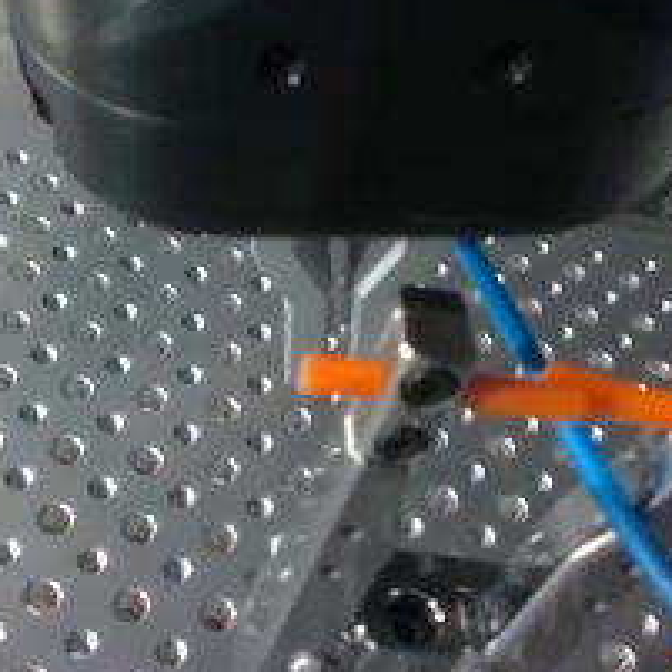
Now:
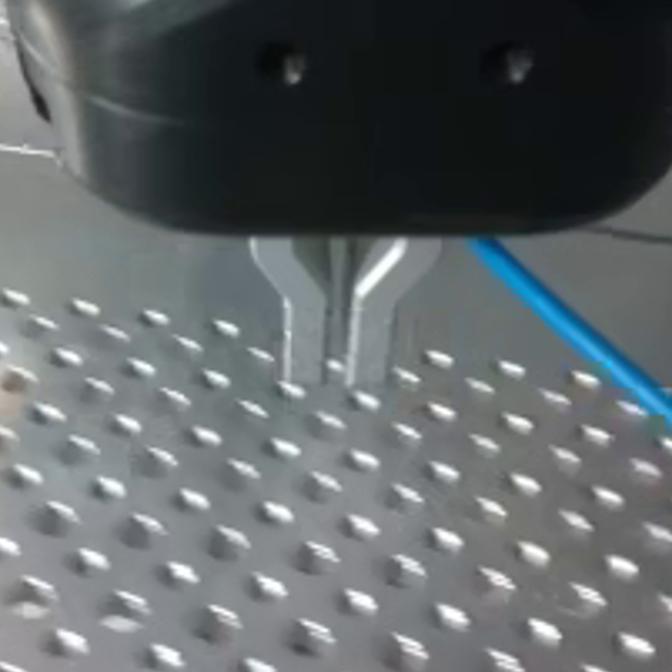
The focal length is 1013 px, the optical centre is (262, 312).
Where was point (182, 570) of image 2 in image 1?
out of view
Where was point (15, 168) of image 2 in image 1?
out of view
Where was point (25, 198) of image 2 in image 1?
out of view
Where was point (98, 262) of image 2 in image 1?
out of view
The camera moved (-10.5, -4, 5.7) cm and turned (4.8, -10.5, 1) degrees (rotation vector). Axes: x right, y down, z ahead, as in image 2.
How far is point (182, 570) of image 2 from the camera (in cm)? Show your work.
In image 1: out of view, so can't triangulate
Depth ≈ 22.7 cm
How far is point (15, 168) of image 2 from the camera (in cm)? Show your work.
In image 1: out of view, so can't triangulate
Depth ≈ 33.1 cm
